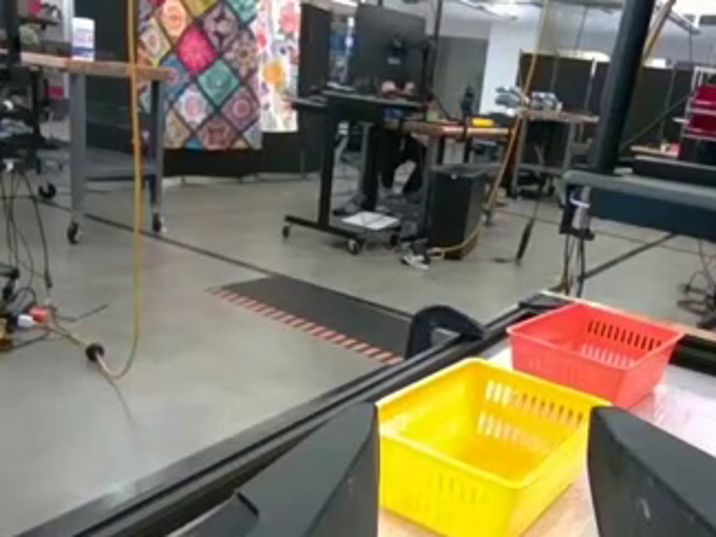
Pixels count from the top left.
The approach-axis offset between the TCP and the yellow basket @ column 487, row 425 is 372 millimeters.
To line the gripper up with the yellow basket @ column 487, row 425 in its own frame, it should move 37 millimeters right and 204 millimeters down.
